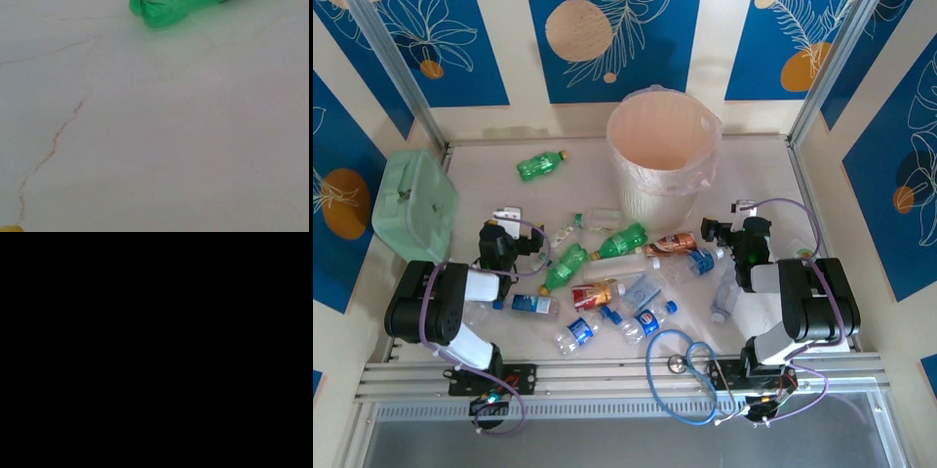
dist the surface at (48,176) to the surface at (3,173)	1.1 inches
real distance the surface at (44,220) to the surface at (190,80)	4.6 inches
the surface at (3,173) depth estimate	8.2 inches
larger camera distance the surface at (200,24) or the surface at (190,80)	the surface at (200,24)
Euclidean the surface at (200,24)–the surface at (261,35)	1.9 inches
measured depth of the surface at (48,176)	7.9 inches
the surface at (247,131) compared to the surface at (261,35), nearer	the surface at (247,131)
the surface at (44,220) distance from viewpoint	7.2 inches
